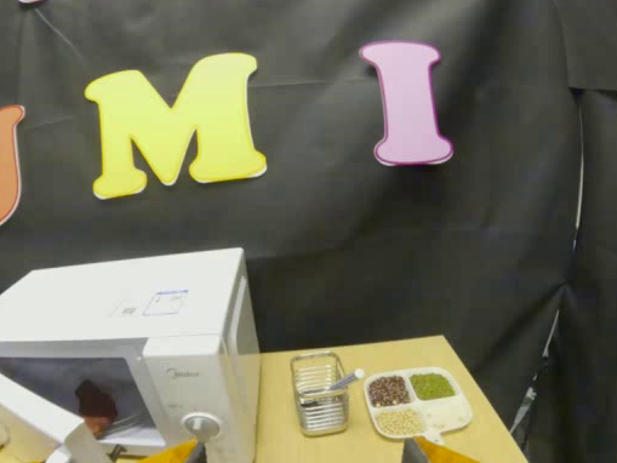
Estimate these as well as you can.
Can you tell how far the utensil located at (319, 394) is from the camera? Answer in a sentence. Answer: The camera is 488mm from the utensil located at (319, 394).
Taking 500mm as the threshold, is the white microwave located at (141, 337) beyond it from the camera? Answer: No.
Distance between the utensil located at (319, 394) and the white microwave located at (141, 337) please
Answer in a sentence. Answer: It comes to 262mm.
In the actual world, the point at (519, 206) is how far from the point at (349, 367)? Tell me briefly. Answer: Roughly 562mm.
